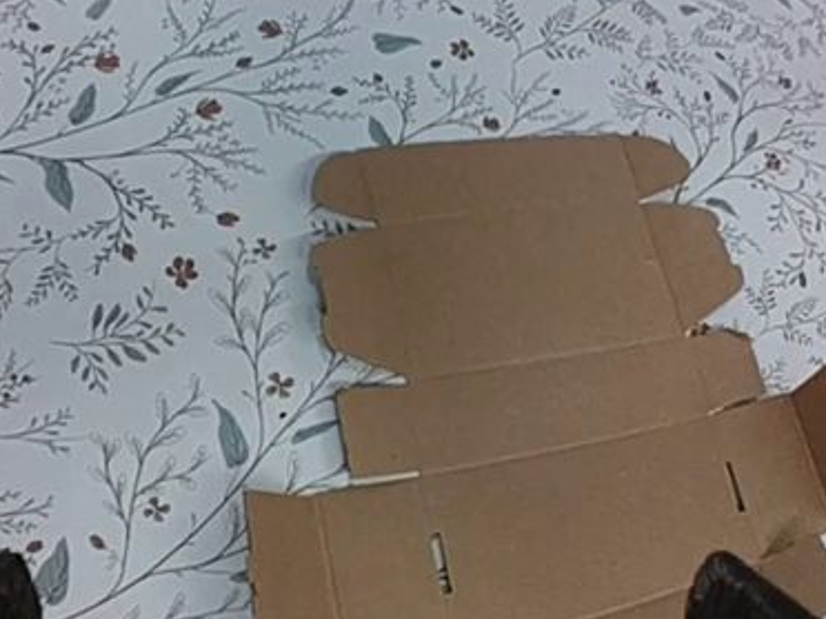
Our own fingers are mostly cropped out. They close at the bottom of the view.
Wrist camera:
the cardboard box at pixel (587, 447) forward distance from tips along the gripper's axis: 22.8cm
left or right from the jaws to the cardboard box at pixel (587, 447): right
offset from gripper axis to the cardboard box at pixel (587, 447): right by 11.7cm, down by 17.9cm
